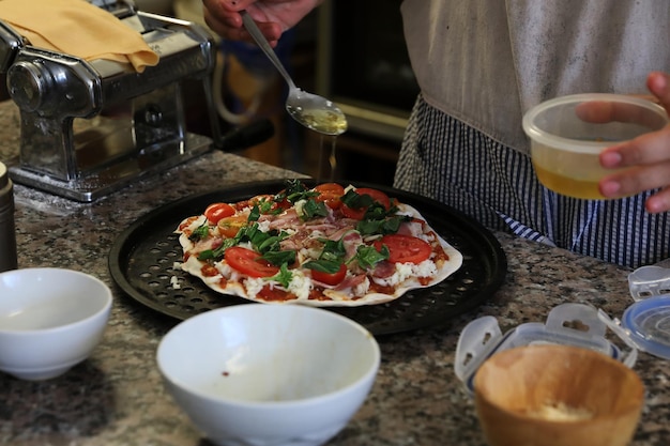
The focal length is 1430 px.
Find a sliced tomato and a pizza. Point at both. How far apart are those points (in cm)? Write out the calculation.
Sliced tomato: pixel (405, 248), depth: about 118.2 cm
Pizza: pixel (315, 246), depth: about 118.5 cm
Difference across the image: about 7.4 cm
Depth difference = 118.5 - 118.2 = 0.3 cm
Straight-line distance = sqrt(difference across the image^2 + depth difference^2) = sqrt(7.4^2 + 0.3^2) = 7.4 cm
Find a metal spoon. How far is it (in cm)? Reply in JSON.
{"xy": [299, 97], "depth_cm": 135.4}
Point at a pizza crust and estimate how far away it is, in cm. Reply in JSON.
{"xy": [335, 295], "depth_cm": 112.6}
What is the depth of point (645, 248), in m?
1.256
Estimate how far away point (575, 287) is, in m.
1.175
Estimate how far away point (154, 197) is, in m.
1.346
